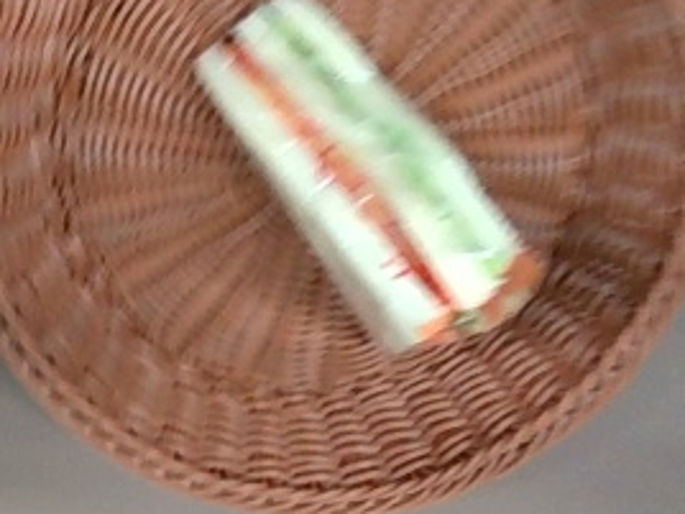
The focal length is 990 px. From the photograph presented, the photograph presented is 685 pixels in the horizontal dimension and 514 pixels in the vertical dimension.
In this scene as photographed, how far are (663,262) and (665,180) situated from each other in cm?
3.1

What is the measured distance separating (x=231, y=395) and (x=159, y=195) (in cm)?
9.5

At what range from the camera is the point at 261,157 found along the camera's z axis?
356mm

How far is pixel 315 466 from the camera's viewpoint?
42.2 centimetres

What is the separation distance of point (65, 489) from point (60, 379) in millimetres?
104

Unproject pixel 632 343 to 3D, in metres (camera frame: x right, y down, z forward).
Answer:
(0.113, 0.035, 0.407)

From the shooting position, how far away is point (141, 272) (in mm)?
419

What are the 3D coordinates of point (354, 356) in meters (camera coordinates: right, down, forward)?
(0.004, 0.044, 0.439)

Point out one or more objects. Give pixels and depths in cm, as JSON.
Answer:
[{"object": "basket", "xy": [77, 274], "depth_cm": 41.0}, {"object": "sandwich", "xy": [371, 172], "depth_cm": 33.3}]

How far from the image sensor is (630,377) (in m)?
0.41

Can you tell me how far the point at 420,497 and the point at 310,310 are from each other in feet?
0.30

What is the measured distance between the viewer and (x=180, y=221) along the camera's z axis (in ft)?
1.36

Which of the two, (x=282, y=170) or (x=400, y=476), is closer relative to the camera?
(x=282, y=170)

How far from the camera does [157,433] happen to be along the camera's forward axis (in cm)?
40.8

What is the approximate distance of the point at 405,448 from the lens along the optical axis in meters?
0.43

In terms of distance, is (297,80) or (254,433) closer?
(297,80)

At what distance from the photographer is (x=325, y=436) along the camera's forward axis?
43.4 centimetres

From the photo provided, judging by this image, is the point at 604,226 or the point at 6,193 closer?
the point at 6,193
